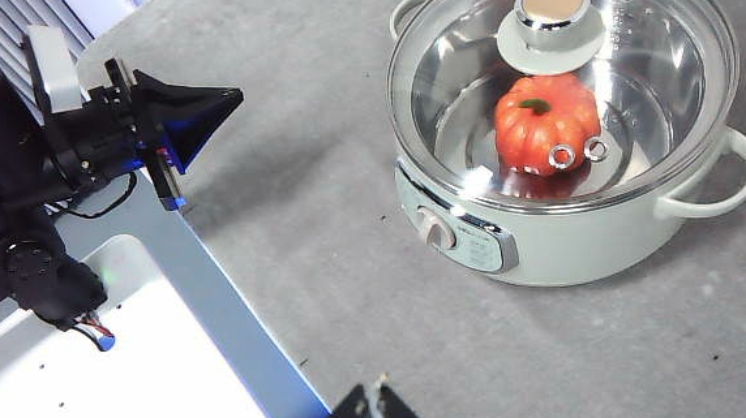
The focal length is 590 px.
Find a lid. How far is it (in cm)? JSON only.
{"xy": [621, 68], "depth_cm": 48.6}
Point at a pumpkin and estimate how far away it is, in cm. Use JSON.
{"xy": [545, 117], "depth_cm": 43.9}
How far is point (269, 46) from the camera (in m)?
0.70
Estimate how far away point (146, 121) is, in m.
0.45
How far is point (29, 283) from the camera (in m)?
0.47
